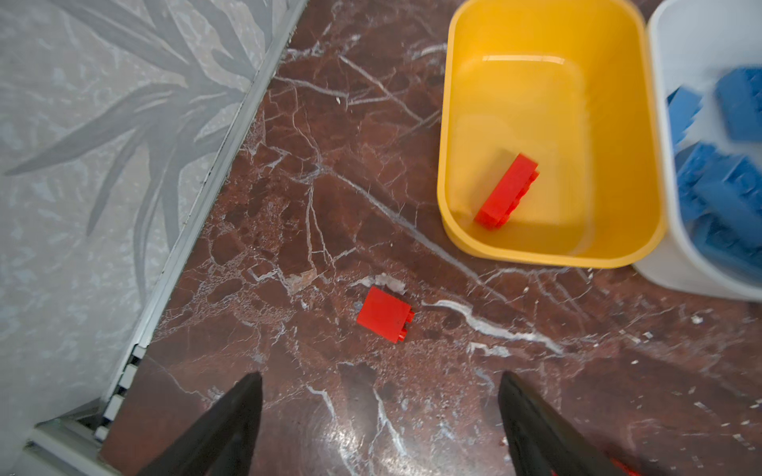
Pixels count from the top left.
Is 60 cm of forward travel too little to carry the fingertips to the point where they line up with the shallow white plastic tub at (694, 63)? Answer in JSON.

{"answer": false}

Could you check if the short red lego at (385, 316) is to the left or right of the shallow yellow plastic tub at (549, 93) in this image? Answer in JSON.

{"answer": "left"}

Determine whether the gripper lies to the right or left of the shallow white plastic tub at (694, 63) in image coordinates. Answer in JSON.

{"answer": "left"}

